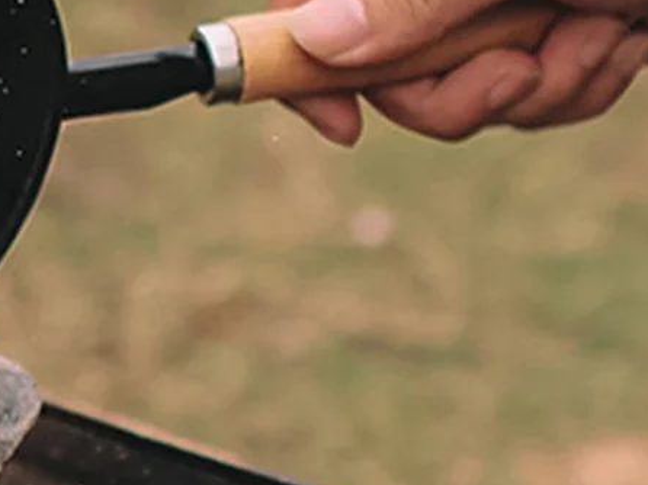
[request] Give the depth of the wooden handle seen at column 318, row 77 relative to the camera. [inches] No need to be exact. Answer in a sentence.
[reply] Looking through the camera, the wooden handle seen at column 318, row 77 is about 32 in away.
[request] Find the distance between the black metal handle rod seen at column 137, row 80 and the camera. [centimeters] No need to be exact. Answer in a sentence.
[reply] Along the camera's viewing axis, the black metal handle rod seen at column 137, row 80 is 78 cm out.
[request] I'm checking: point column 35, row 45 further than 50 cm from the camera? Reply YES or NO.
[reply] YES
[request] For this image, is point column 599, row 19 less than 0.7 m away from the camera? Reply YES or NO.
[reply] NO
